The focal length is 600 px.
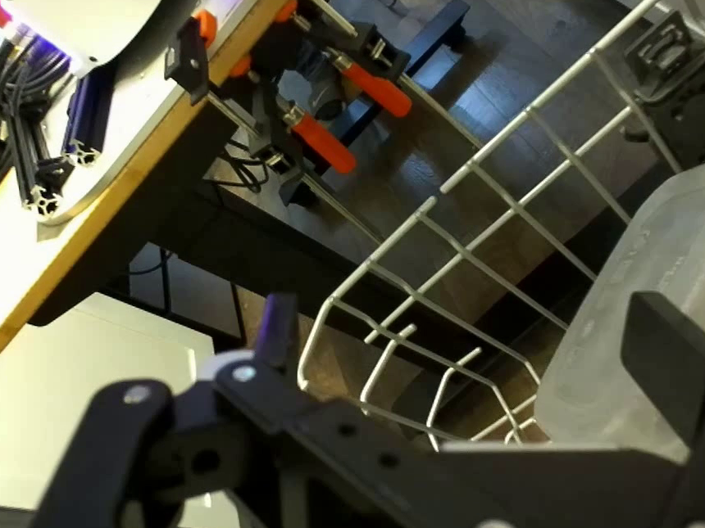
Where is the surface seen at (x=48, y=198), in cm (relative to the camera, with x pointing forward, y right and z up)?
(55.5, -28.0, 6.1)

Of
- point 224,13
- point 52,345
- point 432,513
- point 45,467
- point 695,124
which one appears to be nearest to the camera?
point 432,513

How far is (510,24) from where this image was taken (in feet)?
5.17

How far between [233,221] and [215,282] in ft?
3.65

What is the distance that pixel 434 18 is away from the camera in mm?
1706

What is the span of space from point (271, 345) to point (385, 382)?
3.880 feet

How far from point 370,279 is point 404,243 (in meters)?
0.69

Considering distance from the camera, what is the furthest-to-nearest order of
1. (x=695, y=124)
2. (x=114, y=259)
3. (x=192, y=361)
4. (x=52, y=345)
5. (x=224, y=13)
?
(x=192, y=361) > (x=52, y=345) > (x=114, y=259) > (x=224, y=13) > (x=695, y=124)

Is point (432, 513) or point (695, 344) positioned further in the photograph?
point (695, 344)

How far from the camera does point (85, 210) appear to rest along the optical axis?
53.7 centimetres

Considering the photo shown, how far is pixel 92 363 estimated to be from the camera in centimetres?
119.2

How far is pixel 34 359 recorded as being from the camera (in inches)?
43.32

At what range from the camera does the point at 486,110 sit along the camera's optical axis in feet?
4.95

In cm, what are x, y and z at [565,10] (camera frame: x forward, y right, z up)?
(146.3, 51.9, 62.1)

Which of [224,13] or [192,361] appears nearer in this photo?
[224,13]

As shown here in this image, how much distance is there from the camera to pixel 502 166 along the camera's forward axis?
1401 millimetres

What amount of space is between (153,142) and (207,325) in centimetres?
109.7

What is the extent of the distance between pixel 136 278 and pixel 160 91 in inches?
41.68

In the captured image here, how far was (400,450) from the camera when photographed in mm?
89

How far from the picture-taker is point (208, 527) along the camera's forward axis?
1.16 m

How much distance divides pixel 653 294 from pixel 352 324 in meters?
0.67

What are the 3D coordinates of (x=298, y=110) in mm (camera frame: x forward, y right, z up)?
(553, -50, 142)

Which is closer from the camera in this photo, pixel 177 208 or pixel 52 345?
pixel 177 208
